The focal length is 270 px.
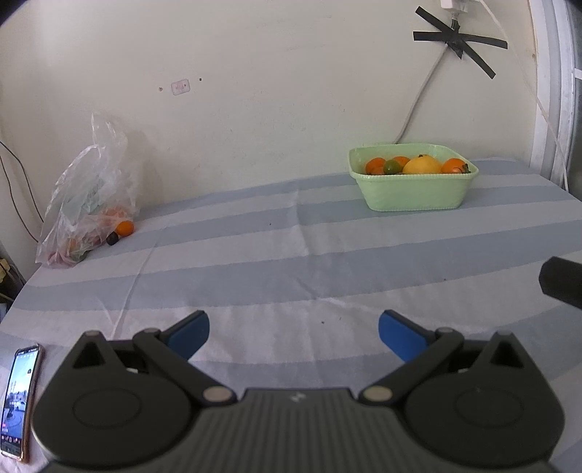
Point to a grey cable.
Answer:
[415, 103]

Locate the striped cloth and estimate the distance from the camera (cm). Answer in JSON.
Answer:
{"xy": [291, 254], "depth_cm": 28.8}

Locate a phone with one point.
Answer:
(18,398)

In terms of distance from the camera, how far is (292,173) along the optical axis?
1.588 ft

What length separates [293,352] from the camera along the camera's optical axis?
0.633ft

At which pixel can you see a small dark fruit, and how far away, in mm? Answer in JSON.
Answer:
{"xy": [112, 238], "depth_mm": 392}

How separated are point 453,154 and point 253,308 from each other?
1.196ft

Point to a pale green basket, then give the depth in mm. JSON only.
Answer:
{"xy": [414, 191], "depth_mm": 298}

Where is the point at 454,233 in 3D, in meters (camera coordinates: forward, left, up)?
(0.270, -0.175, 0.019)

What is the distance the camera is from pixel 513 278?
7.78 inches

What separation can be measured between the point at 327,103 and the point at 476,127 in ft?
1.022

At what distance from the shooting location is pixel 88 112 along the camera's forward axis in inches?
14.38

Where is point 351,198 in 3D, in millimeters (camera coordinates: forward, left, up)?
(376, -74, 74)

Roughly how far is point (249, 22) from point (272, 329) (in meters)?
0.446

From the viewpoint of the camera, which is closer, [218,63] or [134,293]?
[134,293]

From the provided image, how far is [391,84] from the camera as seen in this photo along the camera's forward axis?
38.4cm

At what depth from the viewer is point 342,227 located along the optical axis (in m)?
0.314

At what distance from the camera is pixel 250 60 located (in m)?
0.358

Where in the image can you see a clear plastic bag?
(87, 203)

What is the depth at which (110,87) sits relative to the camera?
1.136ft

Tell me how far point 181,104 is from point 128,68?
139 mm

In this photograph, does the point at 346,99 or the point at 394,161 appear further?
the point at 346,99
